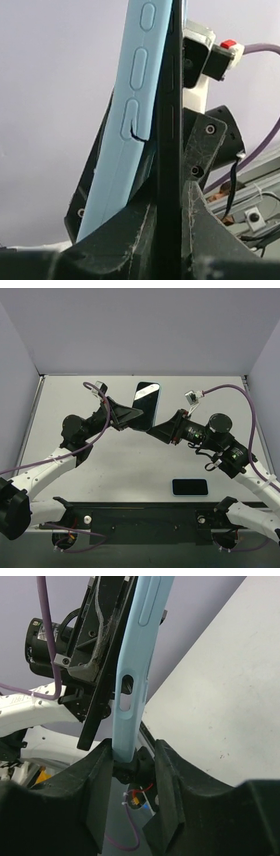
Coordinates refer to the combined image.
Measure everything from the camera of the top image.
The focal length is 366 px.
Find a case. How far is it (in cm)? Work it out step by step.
Location: (140, 85)
Endpoints: (116, 76), (156, 84)
Size in the image = sqrt((156 - 116)^2 + (84 - 76)^2) = 41 px
True size ≈ 1.2 cm
Distance = focal length * true size / size in the image = 366 * 1.2 / 41 = 10.7 cm
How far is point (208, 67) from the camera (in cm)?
26.6
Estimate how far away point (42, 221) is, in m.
0.85
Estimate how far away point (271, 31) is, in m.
0.84
